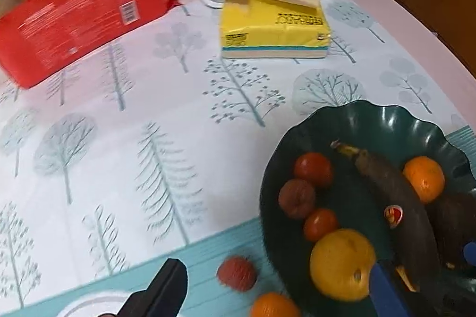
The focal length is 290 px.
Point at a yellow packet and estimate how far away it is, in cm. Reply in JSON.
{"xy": [264, 23], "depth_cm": 29.8}
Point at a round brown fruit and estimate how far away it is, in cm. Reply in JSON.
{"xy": [295, 195], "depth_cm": 23.3}
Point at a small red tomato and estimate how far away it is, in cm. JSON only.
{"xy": [314, 168], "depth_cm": 24.7}
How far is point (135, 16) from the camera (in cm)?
34.1
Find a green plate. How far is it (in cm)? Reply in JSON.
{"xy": [390, 131], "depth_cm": 29.0}
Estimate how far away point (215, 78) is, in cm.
32.4
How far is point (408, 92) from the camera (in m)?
0.340
